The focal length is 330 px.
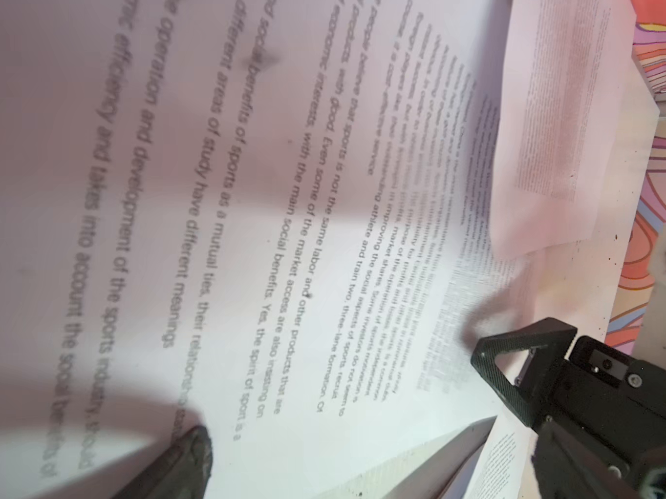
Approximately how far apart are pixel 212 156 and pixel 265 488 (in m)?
0.106

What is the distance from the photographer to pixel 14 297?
0.072 meters

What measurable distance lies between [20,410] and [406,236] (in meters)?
0.123

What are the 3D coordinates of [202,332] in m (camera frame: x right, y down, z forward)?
(-0.036, 0.022, 0.095)

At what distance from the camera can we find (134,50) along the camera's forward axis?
76 mm

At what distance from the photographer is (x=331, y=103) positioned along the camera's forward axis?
0.350 ft

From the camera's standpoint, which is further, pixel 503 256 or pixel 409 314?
pixel 503 256

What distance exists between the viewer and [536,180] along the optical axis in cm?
21.6

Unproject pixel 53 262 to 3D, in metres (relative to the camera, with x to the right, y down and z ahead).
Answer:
(-0.057, 0.003, 0.074)

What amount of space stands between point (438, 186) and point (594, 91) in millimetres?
227

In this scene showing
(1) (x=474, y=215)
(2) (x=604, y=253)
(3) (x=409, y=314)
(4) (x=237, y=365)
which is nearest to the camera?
(4) (x=237, y=365)

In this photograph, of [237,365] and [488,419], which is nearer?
[237,365]

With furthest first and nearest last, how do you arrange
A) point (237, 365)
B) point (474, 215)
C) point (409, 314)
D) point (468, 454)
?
point (468, 454), point (474, 215), point (409, 314), point (237, 365)

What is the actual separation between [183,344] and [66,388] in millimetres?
24

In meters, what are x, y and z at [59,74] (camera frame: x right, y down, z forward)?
(-0.052, -0.031, 0.070)

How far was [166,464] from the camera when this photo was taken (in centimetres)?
8.3

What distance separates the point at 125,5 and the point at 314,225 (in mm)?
65

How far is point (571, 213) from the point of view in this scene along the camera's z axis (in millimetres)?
278

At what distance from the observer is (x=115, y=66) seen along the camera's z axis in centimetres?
7.4

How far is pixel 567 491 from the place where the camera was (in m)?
0.068

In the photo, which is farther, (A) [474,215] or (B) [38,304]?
(A) [474,215]

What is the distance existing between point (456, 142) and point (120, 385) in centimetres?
15.1

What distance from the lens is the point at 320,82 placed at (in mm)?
103
